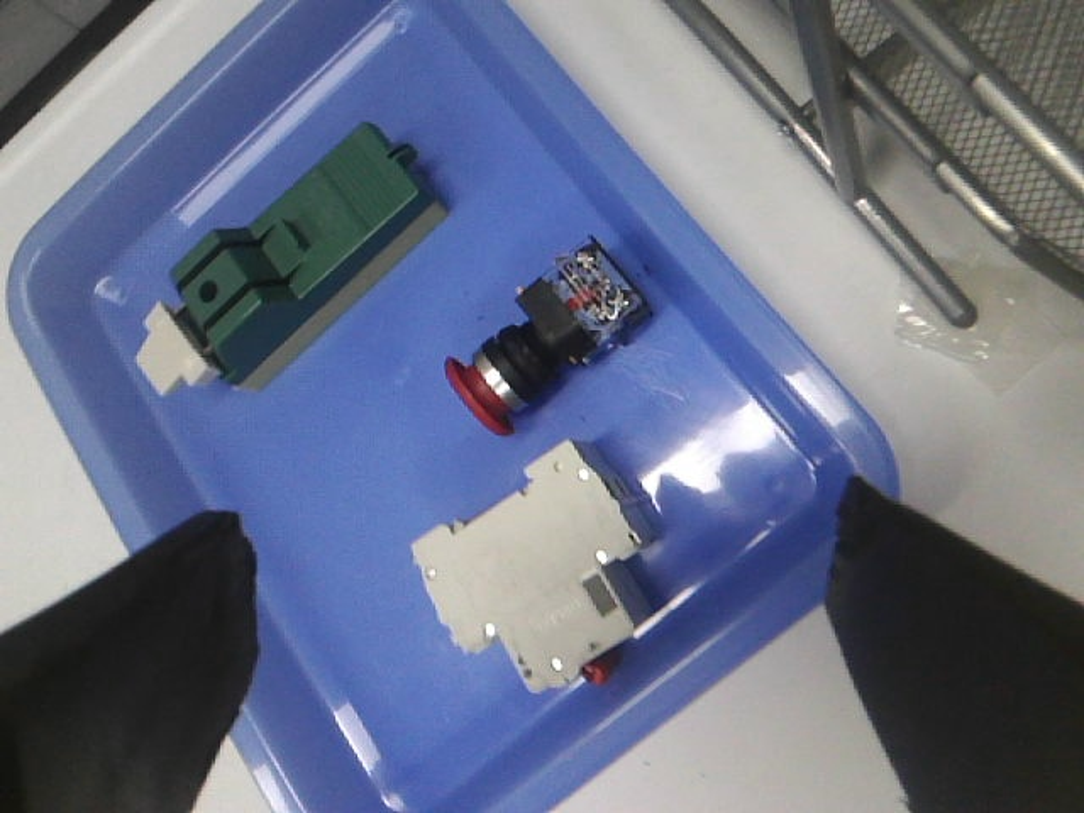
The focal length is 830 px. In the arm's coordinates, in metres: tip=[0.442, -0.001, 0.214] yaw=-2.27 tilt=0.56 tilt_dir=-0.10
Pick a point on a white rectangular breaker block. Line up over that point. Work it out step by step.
White rectangular breaker block: at (532, 576)
Spot straight below the gripper: (706, 522)
Error right in the picture ≈ -0.053 m
Error up in the picture ≈ -0.018 m
Picture right, in the arm's axes = (cos(yaw), sin(yaw)) = (cos(-2.27), sin(-2.27)) = (-0.644, -0.765)
Picture up, in the arm's axes = (-sin(yaw), cos(yaw)) = (0.765, -0.644)
Move = error right × picture right + error up × picture up = -0.053 × (-0.644, -0.765) + (-0.018) × (0.765, -0.644) = (0.020, 0.052) m
Goal = tip + move = (0.442, -0.001) + (0.020, 0.052) = (0.462, 0.051) m
Distance to move = √(0.020² + 0.052²) = 0.056 m
Lined up to begin with (within 0.02 m)? 0.056 ≥ 0.02, so no
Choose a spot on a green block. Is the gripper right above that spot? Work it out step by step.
Green block: at (261, 287)
Spot straight below the gripper: (706, 522)
Error right in the picture ≈ -0.160 m
Error up in the picture ≈ 0.080 m
Picture right, in the arm's axes = (cos(yaw), sin(yaw)) = (cos(-2.27), sin(-2.27)) = (-0.644, -0.765)
Picture up, in the arm's axes = (-sin(yaw), cos(yaw)) = (0.765, -0.644)
Move = error right × picture right + error up × picture up = -0.160 × (-0.644, -0.765) + 0.080 × (0.765, -0.644) = (0.164, 0.071) m
Goal = tip + move = (0.442, -0.001) + (0.164, 0.071) = (0.606, 0.070) m
Distance to move = √(0.164² + 0.071²) = 0.179 m
Lined up (within 0.02 m)? 0.179 ≥ 0.02, so no
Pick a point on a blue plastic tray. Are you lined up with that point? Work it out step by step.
Blue plastic tray: at (356, 453)
Spot straight below the gripper: (706, 522)
Error right in the picture ≈ -0.141 m
Error up in the picture ≈ 0.020 m
Picture right, in the arm's axes = (cos(yaw), sin(yaw)) = (cos(-2.27), sin(-2.27)) = (-0.644, -0.765)
Picture up, in the arm's axes = (-sin(yaw), cos(yaw)) = (0.765, -0.644)
Move = error right × picture right + error up × picture up = -0.141 × (-0.644, -0.765) + 0.020 × (0.765, -0.644) = (0.106, 0.095) m
Goal = tip + move = (0.442, -0.001) + (0.106, 0.095) = (0.548, 0.094) m
Distance to move = √(0.106² + 0.095²) = 0.142 m
Lined up (within 0.02 m)? 0.142 ≥ 0.02, so no
